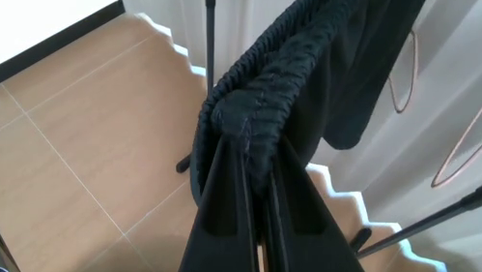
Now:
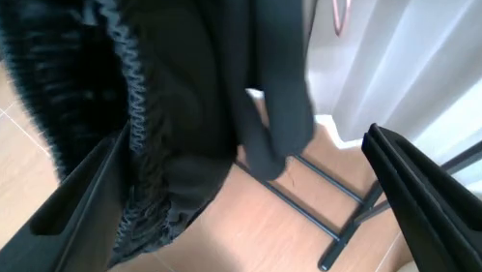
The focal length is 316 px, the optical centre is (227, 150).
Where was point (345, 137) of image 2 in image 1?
[338, 188]
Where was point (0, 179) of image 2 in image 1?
[11, 176]
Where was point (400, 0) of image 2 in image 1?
[405, 84]
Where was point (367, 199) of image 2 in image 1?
[352, 244]
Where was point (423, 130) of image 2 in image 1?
[409, 188]
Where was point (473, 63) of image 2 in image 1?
[455, 141]
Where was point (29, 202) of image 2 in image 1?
[36, 202]
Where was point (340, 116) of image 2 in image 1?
[337, 167]
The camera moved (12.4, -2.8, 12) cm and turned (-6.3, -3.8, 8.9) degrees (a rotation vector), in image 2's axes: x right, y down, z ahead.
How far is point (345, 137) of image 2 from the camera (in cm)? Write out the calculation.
Same point in image 1: (338, 188)
Lens distortion: small
With the camera's turn undone = (338, 188) rotated by (6.3, 3.8, -8.9) degrees = (364, 134)
Shift in x = 364 − 345 = 19 px
Pixels from centre = 364 − 227 = 137 px
Depth = (focal length × move right − pixels from centre × move ahead) / shift = (316 × 12.4 − 137 × 12) / 19 = (3918.4 − 1644) / 19 = 2274.4 / 19 = 119.7 cm
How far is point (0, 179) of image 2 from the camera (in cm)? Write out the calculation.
Same point in image 1: (11, 176)
Lens distortion: small
With the camera's turn undone = (11, 176) rotated by (6.3, 3.8, -8.9) degrees = (46, 171)
Shift in x = 46 − 0 = 46 px
Pixels from centre = 46 − 227 = -181 px
Depth = (focal length × move right − pixels from centre × move ahead) / shift = (316 × 12.4 − (-181) × 12) / 46 = (3918.4 − (-2172)) / 46 = 6090.4 / 46 = 132.4 cm
